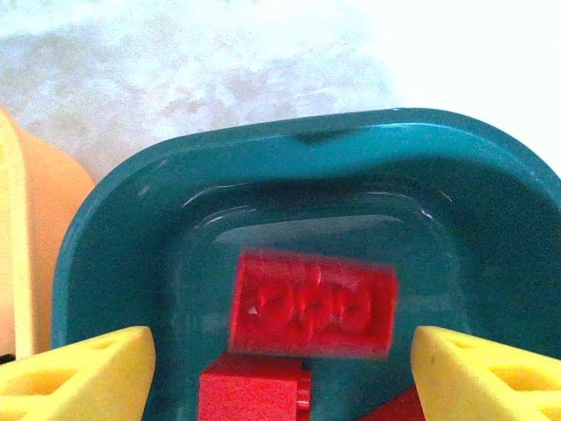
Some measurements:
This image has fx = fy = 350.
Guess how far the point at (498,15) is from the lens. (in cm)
The camera is 17.5 cm from the point at (498,15).
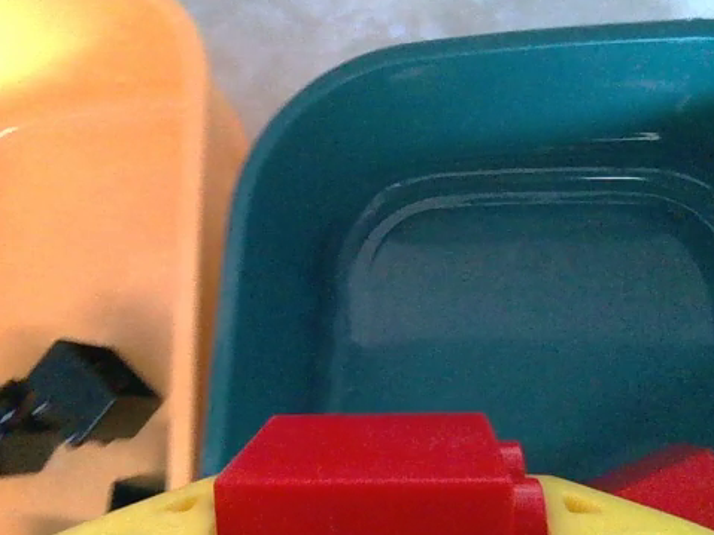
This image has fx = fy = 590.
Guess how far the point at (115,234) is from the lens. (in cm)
The camera is 23.7 cm from the point at (115,234).
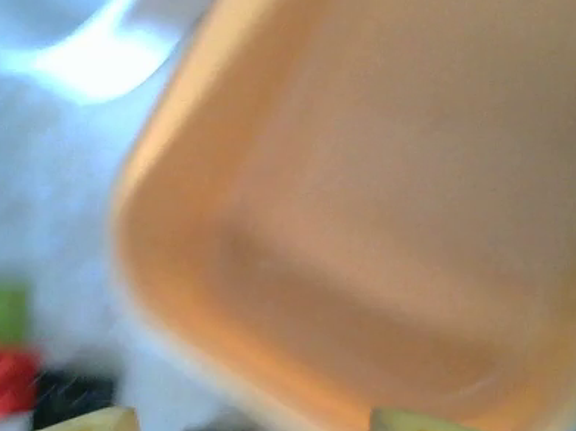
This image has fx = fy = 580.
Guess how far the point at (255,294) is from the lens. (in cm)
The camera is 25.1 cm from the point at (255,294).
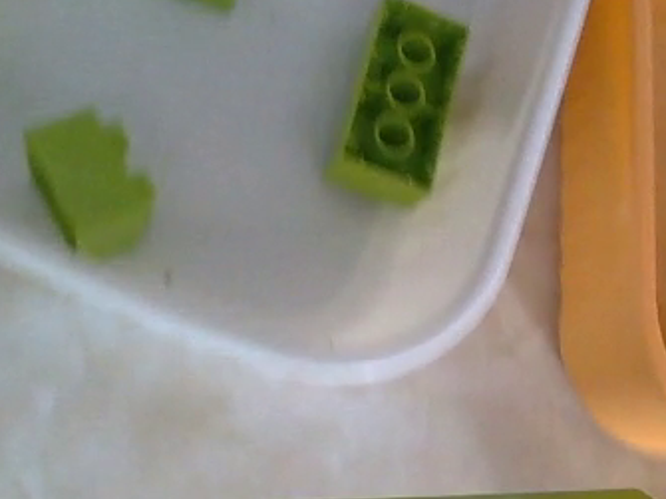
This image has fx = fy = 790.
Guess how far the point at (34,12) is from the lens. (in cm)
The camera is 24.8 cm from the point at (34,12).
